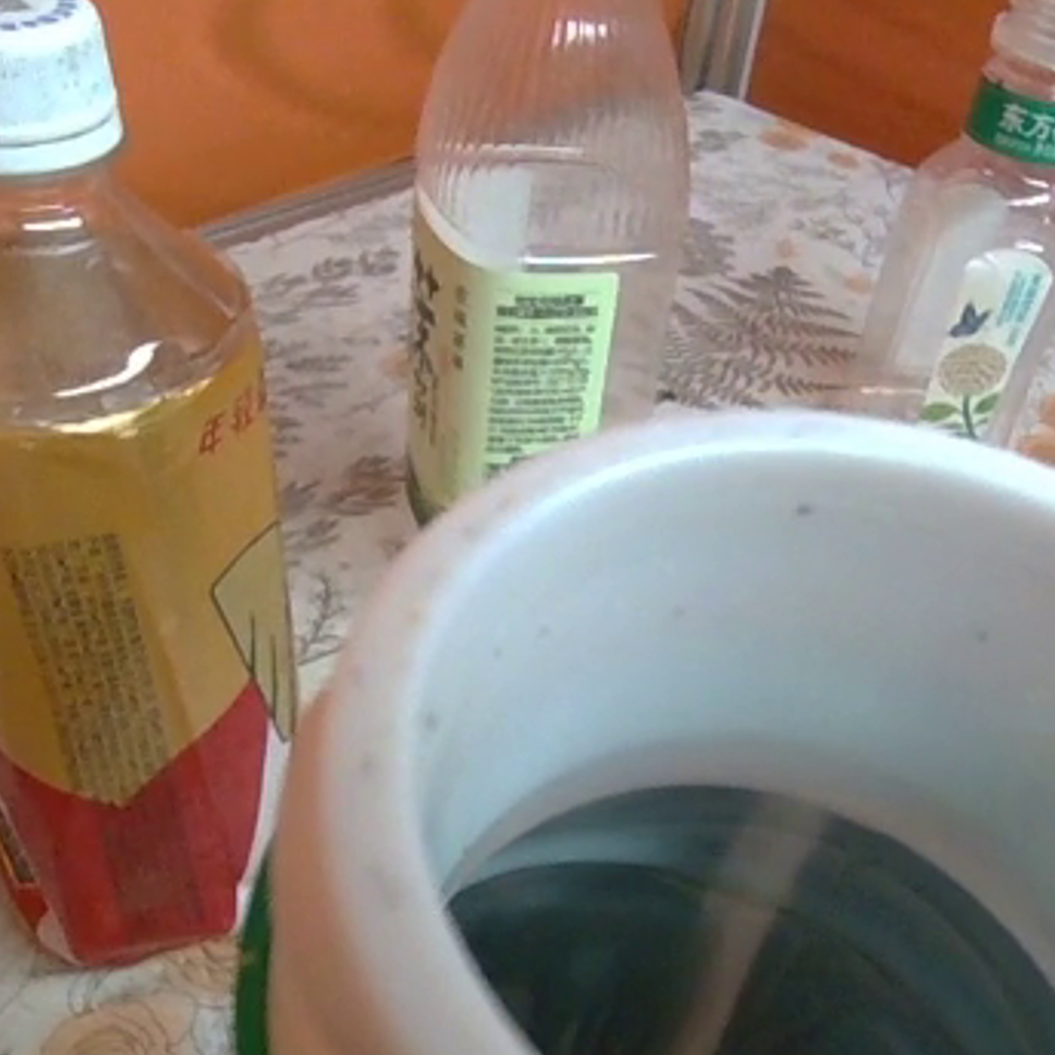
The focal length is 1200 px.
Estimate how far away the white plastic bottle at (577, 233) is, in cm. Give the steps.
Actual span ≈ 6.3 cm
Edges: (414, 229), (681, 237)
Apparent span = sqrt((681 - 414)^2 + (237 - 229)^2) = 267 px
Distance = focal length * actual span / apparent span = 1200 * 6.3 / 267 = 28.3 cm
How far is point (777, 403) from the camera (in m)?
0.481
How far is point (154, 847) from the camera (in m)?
0.234
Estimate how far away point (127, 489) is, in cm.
18.0
